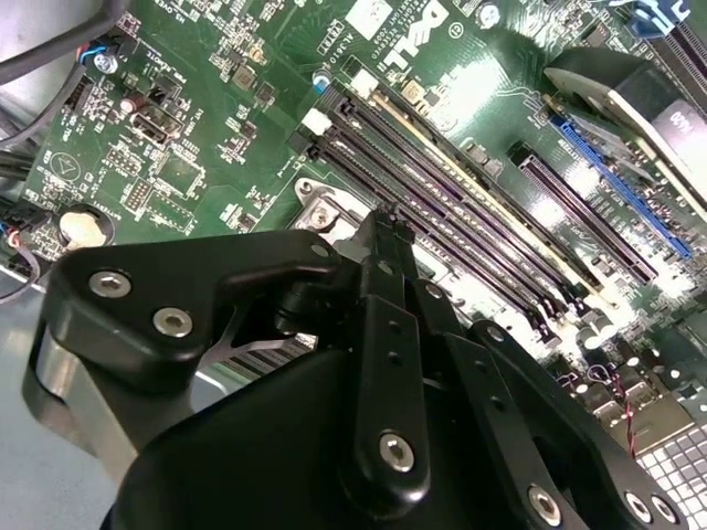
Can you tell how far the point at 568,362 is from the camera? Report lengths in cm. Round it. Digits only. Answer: 23
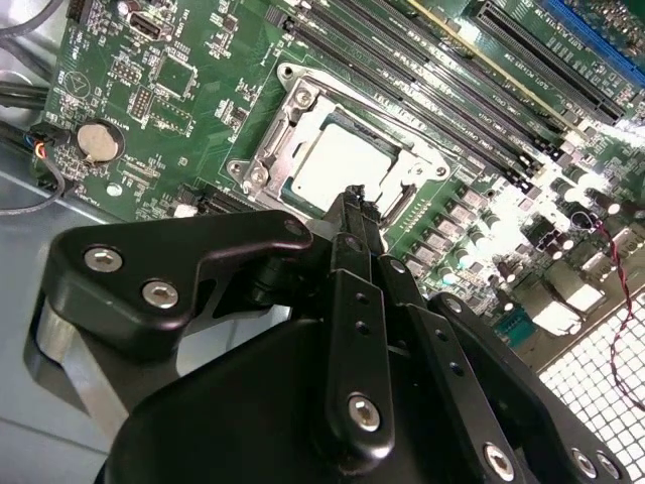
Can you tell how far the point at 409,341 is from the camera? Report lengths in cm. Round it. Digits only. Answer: 9
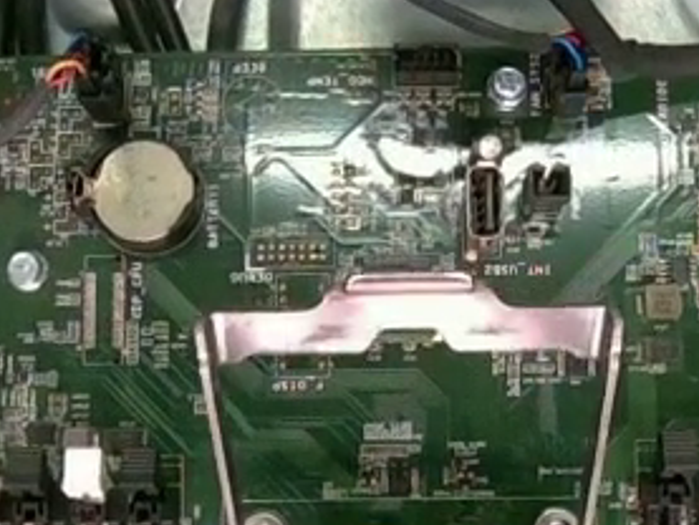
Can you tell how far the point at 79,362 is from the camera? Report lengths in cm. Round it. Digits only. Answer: 20
